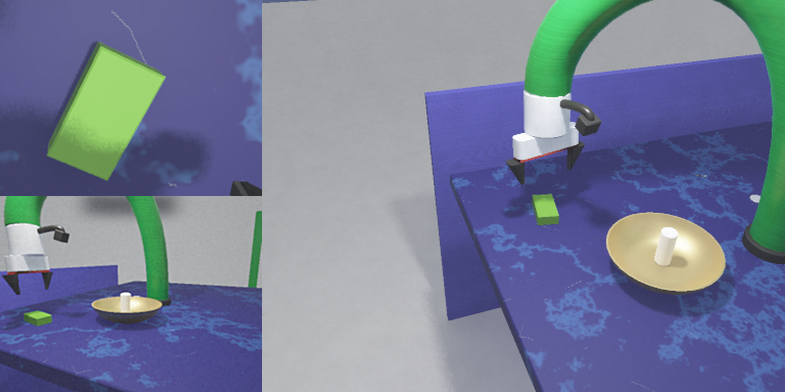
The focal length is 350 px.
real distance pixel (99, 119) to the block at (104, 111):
0.2 inches
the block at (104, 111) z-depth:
7.2 inches
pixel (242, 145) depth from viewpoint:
8.8 inches
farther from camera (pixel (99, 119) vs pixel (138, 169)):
pixel (138, 169)
